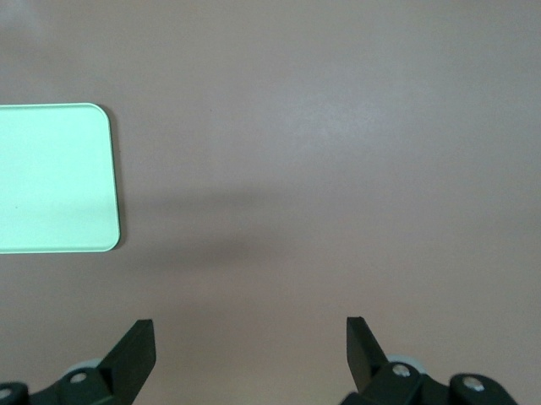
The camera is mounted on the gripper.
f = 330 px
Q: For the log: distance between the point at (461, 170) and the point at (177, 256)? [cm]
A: 53.6 centimeters.
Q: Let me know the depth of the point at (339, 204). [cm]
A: 58.6 centimeters.
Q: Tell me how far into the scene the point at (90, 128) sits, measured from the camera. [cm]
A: 57.0 centimeters.
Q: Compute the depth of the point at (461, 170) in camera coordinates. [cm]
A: 57.2 centimeters.
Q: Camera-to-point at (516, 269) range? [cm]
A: 59.8 centimeters.
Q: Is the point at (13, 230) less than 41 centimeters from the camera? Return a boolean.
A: False
